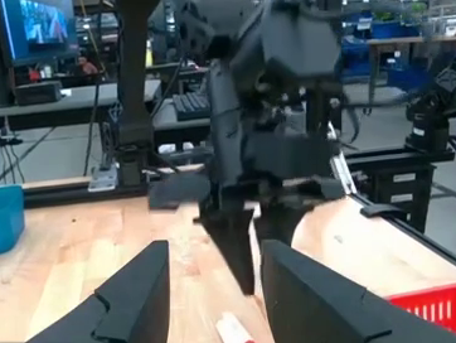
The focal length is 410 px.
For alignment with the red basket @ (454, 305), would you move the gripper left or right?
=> right
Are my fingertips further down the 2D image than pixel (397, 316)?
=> nope
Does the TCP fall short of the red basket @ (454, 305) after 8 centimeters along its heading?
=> yep
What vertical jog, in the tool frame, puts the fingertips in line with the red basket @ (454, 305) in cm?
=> 14.4 centimeters down
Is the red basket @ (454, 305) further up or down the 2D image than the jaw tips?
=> down
